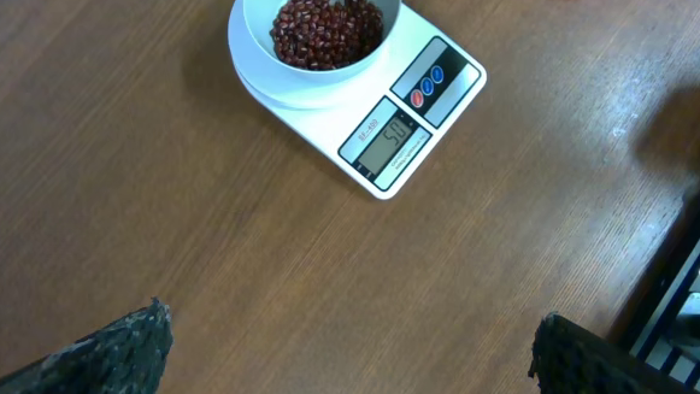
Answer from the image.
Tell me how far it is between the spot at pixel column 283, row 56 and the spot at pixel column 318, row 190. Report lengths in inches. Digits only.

4.7

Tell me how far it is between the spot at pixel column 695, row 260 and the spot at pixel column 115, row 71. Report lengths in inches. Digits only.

21.7

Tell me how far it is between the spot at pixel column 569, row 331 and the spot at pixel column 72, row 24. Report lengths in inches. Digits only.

19.6

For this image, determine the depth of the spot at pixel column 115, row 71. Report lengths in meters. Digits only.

0.387

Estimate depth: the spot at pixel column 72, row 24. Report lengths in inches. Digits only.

15.7

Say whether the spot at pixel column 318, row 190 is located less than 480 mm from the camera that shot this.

Yes.

